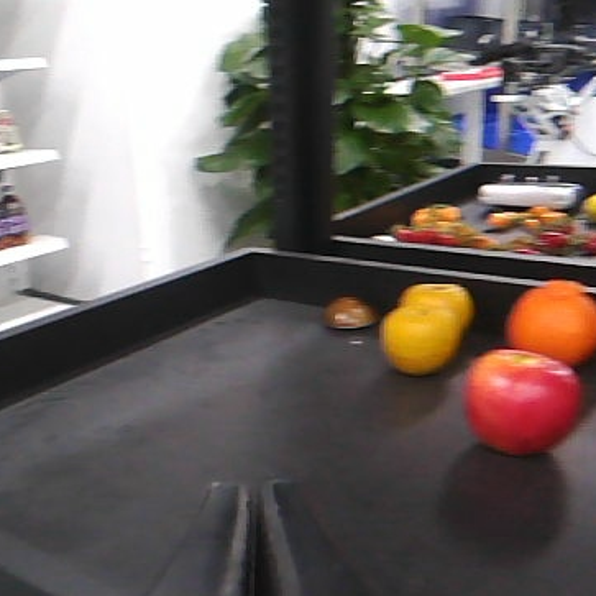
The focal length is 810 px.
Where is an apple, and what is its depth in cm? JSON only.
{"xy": [522, 394], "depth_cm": 69.4}
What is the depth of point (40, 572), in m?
0.525
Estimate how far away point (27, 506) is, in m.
0.723
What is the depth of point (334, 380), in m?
0.965
